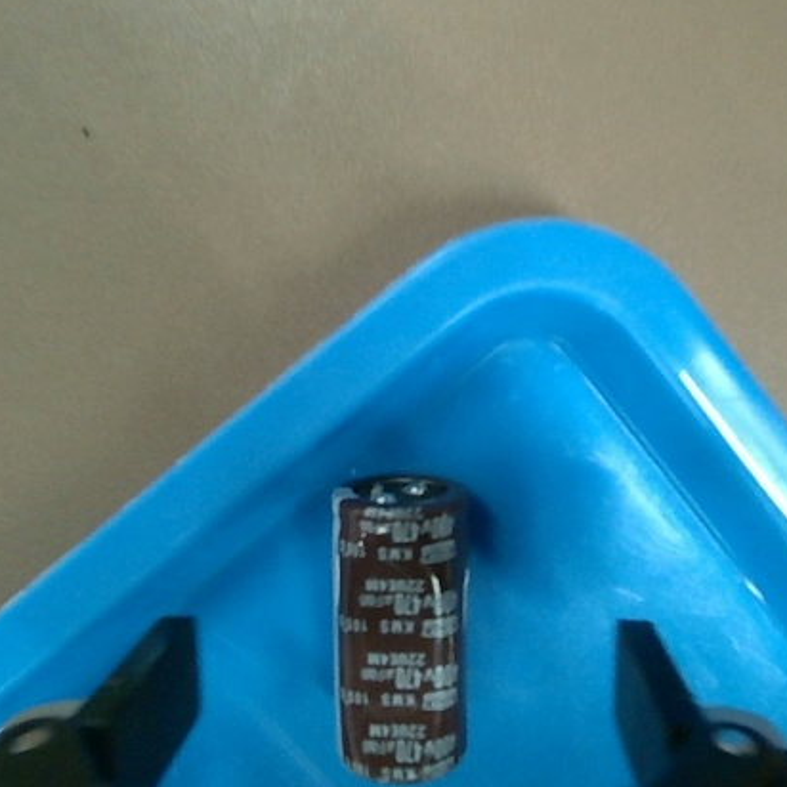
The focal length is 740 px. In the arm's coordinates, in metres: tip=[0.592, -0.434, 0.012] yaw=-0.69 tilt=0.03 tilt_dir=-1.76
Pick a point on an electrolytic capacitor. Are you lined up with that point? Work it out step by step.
Electrolytic capacitor: at (404, 633)
Where the gripper would land: (406, 662)
Gap right in the image ≈ 0.000 m
Gap up in the image ≈ 0.011 m
Image right, in the arm's axes = (cos(yaw), sin(yaw)) = (cos(-0.69), sin(-0.69)) = (0.771, -0.637)
Image up, in the arm's axes = (-sin(yaw), cos(yaw)) = (0.637, 0.771)
Move = gap right × image right + gap up × image up = 0.000 × (0.771, -0.637) + 0.011 × (0.637, 0.771) = (0.007, 0.008) m
Goal = tip + move = (0.592, -0.434) + (0.007, 0.008) = (0.599, -0.426) m
Length of the move = √(0.007² + 0.008²) = 0.011 m
Lined up (within 0.02 m)? 0.011 < 0.02, so yes
